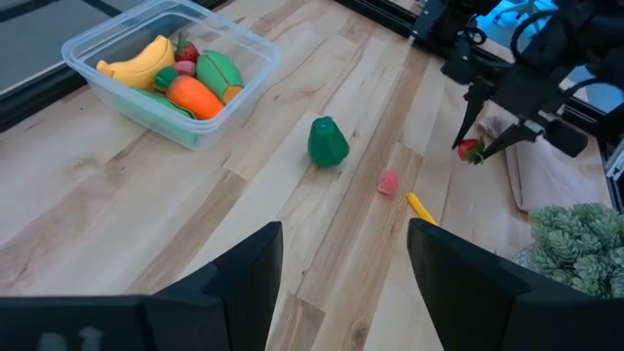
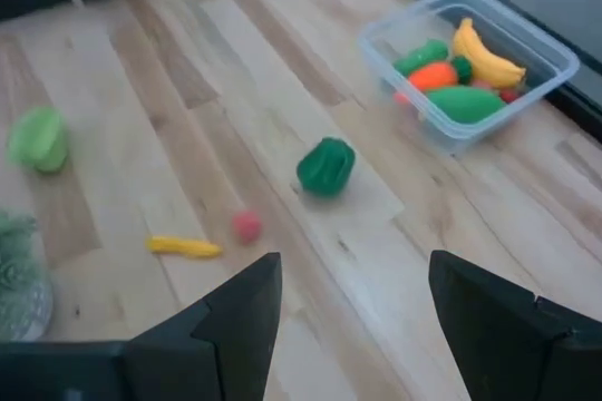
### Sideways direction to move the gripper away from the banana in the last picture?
Left.

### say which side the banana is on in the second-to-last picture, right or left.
Left.

